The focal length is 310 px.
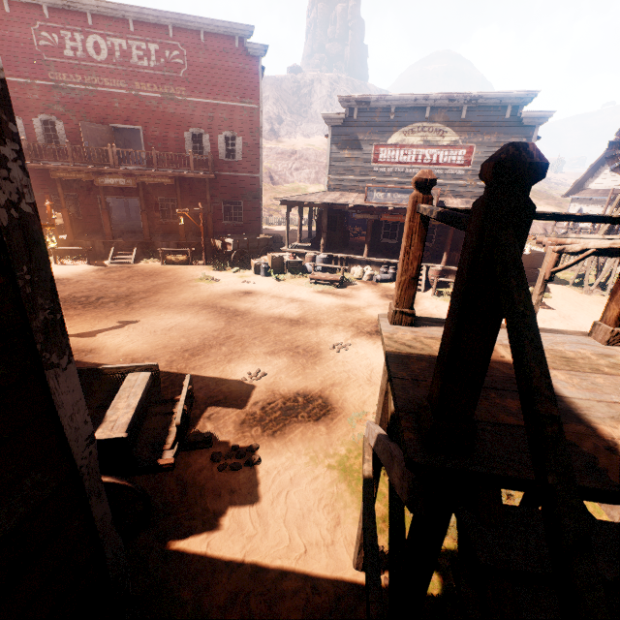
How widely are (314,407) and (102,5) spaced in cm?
2311

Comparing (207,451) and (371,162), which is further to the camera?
(371,162)

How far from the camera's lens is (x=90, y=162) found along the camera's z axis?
1622cm

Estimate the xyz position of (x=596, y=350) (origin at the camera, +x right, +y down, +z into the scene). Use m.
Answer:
(2.15, 0.30, 2.33)

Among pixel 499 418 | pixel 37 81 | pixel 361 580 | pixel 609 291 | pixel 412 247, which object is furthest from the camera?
pixel 37 81

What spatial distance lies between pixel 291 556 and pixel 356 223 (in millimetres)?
24656

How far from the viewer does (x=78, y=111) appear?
1778 cm

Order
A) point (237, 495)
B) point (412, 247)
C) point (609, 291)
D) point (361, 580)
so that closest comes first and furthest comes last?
point (412, 247) < point (361, 580) < point (237, 495) < point (609, 291)

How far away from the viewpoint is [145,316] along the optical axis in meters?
10.7

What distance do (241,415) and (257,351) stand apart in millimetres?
2675

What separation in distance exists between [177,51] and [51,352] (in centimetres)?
2307

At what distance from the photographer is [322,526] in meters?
4.34

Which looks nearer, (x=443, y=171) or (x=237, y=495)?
(x=237, y=495)

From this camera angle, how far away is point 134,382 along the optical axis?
4691 mm

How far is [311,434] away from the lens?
5945 millimetres

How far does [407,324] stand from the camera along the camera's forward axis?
255cm

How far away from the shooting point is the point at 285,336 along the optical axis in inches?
386

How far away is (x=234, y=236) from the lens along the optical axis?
18.2m

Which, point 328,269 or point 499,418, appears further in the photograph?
point 328,269

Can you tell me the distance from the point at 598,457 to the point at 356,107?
18691 mm

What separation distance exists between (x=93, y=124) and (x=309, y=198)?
1302 cm

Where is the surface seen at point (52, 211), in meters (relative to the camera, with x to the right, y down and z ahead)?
(-12.61, -4.82, 15.20)

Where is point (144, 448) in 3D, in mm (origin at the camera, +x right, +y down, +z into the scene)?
(-2262, 1891, 4246)
